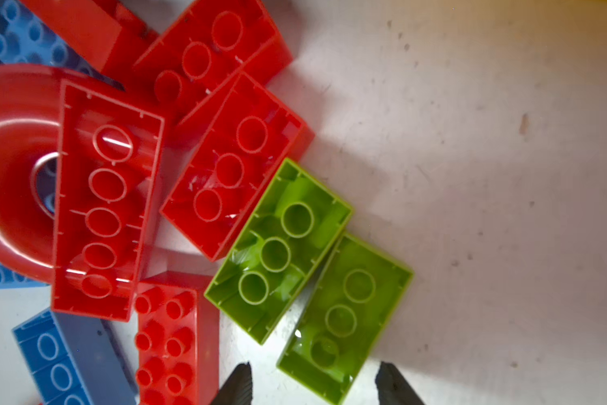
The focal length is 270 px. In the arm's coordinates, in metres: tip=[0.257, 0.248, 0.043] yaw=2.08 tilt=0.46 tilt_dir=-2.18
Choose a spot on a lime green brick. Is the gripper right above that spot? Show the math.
Lime green brick: at (363, 282)
Where the gripper would land: (329, 345)
Error right in the image ≈ 0.013 m
Error up in the image ≈ 0.026 m
Image right, in the arm's axes = (cos(yaw), sin(yaw)) = (cos(2.08), sin(2.08)) = (-0.487, 0.873)
Image up, in the arm's axes = (-sin(yaw), cos(yaw)) = (-0.873, -0.487)
Move = error right * image right + error up * image up = 0.013 * (-0.487, 0.873) + 0.026 * (-0.873, -0.487) = (-0.029, -0.001) m
Target = tip + move = (0.257, 0.248) + (-0.029, -0.001) = (0.228, 0.247) m
Distance to move = sqrt((-0.029)^2 + (-0.001)^2) = 0.029 m
Lined up (within 0.02 m)? 0.029 >= 0.02, so no
